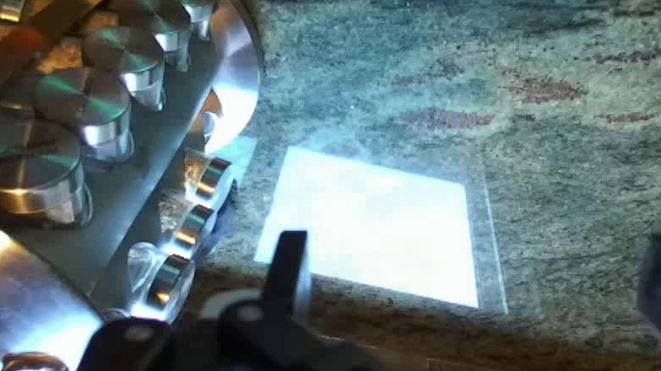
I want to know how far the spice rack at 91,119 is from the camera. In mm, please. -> about 355 millimetres
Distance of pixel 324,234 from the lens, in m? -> about 0.662 metres
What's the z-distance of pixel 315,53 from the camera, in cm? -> about 54.4 centimetres
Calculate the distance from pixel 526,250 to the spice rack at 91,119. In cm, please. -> about 46.0 centimetres
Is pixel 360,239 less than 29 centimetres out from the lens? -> no
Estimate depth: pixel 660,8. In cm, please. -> about 48.5 centimetres
